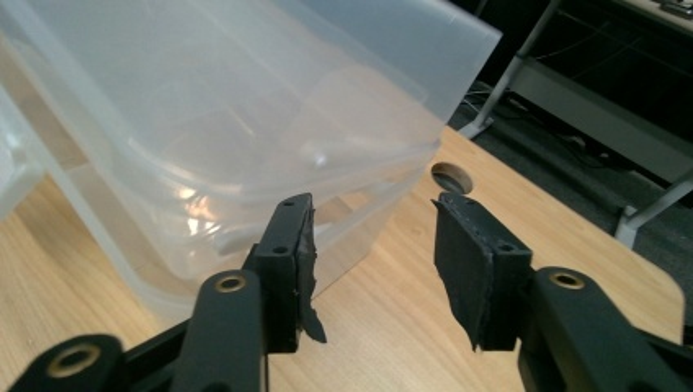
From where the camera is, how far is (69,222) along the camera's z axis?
0.25 m

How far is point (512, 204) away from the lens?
0.39 metres

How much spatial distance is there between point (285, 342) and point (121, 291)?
205 millimetres

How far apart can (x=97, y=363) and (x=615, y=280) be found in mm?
428

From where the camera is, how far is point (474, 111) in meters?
1.78

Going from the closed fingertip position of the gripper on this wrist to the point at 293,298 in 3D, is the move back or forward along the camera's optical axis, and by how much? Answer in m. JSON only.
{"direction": "back", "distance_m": 0.039}

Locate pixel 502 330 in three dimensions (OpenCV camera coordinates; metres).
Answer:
(0.033, 0.028, 0.074)

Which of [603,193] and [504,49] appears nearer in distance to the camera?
[603,193]

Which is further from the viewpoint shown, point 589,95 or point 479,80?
point 479,80

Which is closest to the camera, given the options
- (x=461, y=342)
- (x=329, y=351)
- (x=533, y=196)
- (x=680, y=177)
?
(x=329, y=351)

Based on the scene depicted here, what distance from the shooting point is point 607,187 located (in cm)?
164.2

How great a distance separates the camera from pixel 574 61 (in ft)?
5.00

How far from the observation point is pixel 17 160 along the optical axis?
0.17 meters

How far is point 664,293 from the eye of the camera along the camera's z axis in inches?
13.94

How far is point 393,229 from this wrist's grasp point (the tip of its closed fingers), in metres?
0.21

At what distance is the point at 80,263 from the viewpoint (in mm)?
233

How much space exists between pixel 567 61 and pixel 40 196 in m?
1.85

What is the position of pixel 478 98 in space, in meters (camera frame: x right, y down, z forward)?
(0.697, -0.513, 1.869)

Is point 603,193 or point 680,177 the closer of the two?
point 680,177

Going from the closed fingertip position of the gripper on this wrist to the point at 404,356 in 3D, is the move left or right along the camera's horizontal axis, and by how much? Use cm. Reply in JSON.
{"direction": "right", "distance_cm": 3.2}

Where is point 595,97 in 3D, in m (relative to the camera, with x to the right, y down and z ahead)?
(0.972, -0.385, 1.371)

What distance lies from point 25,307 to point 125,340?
6.1 centimetres

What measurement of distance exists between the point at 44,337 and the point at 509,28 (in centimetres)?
203.5

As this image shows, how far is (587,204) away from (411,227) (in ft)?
5.05

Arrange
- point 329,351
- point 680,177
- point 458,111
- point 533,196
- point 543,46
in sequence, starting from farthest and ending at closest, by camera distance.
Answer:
point 458,111 > point 543,46 > point 680,177 > point 533,196 > point 329,351

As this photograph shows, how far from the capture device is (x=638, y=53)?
1.40m

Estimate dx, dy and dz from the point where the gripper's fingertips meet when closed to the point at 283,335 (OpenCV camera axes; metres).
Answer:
(-0.022, 0.023, -0.038)
